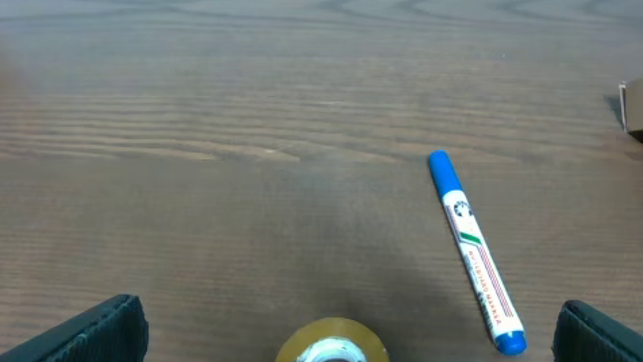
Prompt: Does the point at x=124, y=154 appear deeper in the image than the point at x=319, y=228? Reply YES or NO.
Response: YES.

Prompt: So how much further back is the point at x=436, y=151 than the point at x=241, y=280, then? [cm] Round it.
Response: 5 centimeters.

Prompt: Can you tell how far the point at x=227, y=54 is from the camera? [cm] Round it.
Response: 43 centimeters.

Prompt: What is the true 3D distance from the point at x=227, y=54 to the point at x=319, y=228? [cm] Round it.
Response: 23 centimeters.

